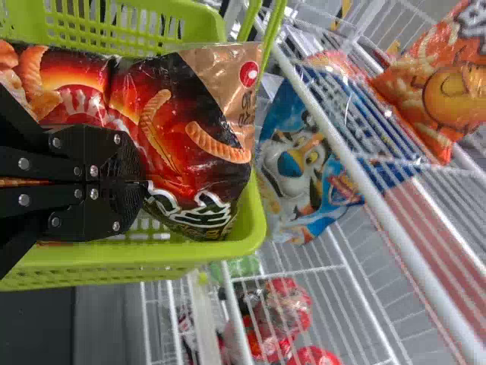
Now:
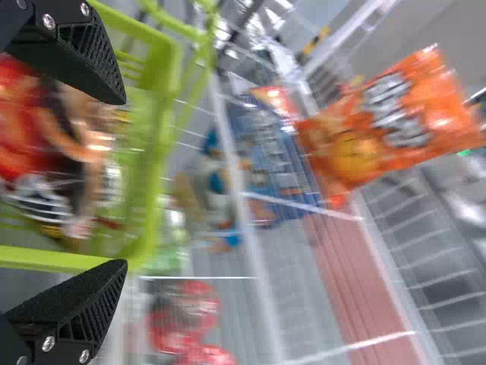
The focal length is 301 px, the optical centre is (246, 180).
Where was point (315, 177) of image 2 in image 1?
[407, 134]
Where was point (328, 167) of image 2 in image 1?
[424, 117]
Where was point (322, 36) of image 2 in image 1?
[344, 13]
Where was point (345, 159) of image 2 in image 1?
[446, 102]
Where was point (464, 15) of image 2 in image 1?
out of view
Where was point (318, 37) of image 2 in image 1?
[340, 15]
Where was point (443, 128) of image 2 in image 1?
out of view
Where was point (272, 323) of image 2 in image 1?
[445, 298]
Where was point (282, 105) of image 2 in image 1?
[342, 69]
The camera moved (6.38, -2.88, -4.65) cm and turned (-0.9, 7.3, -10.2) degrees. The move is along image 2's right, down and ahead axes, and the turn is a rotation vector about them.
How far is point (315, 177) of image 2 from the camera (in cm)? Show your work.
In image 1: (407, 134)
Lens distortion: small
Corrected for the turn = (407, 134) rotated by (0.9, -7.3, 10.2) degrees = (367, 156)
Shift in x = 367 - 315 = 52 px
Pixels from centre = 367 - 246 = 121 px
Depth = (focal length * move right - pixels from centre * move ahead) / shift = (301 * 6.38 - 121 * (-4.65)) / 52 = (1920.38 - (-562.65)) / 52 = 2483.03 / 52 = 47.8 cm
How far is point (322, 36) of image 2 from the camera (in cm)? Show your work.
In image 1: (344, 13)
Lens distortion: small
Corrected for the turn = (344, 13) rotated by (0.9, -7.3, 10.2) degrees = (331, 29)
Shift in x = 331 - 322 = 9 px, too small to triangulate
Estimated depth ≈ 225.2 cm
